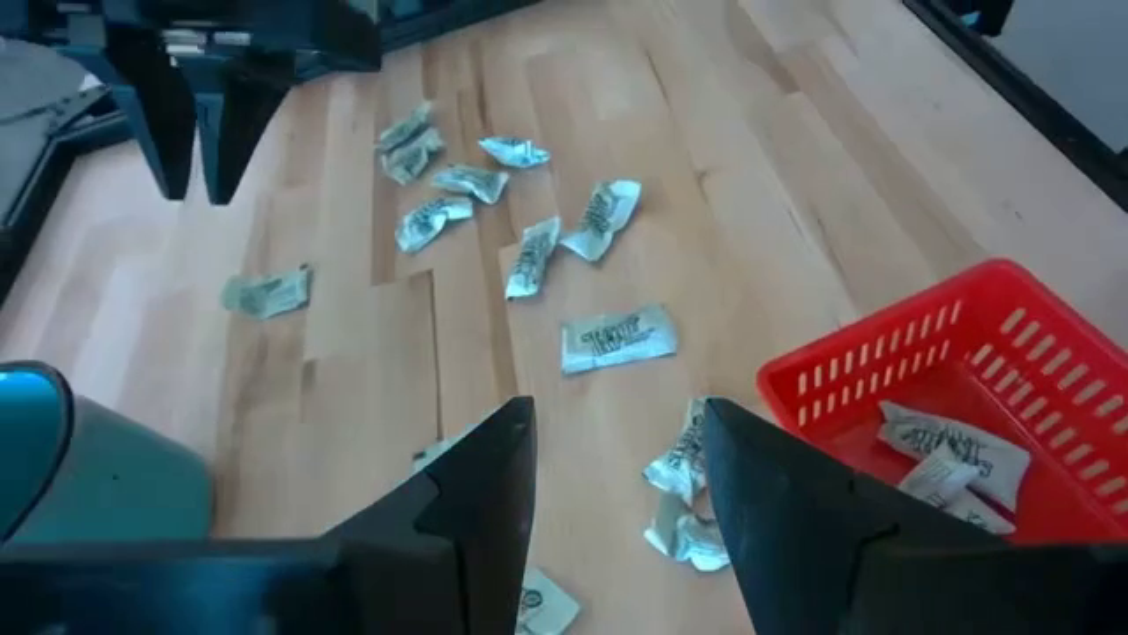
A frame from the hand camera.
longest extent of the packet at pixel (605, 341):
6 cm
